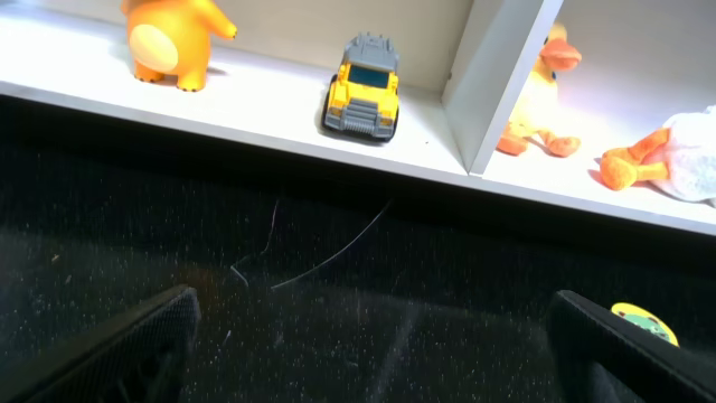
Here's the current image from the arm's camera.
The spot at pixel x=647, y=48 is 10 cm above the shelf.
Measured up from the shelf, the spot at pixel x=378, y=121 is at 3 cm.
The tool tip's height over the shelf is 6 cm.
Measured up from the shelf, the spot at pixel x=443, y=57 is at 4 cm.
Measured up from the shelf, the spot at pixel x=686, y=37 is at 11 cm.
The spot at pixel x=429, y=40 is 5 cm above the shelf.
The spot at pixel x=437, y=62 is 3 cm above the shelf.
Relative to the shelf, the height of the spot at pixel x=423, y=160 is 0 cm.
